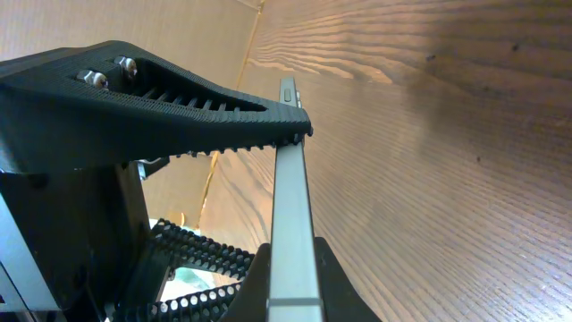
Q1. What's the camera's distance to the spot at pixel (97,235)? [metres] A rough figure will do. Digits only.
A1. 0.10

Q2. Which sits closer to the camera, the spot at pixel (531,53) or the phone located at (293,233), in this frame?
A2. phone located at (293,233)

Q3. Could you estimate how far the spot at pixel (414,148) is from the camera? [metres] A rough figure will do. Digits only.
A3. 0.23

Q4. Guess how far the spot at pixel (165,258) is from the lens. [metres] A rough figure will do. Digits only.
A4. 0.14

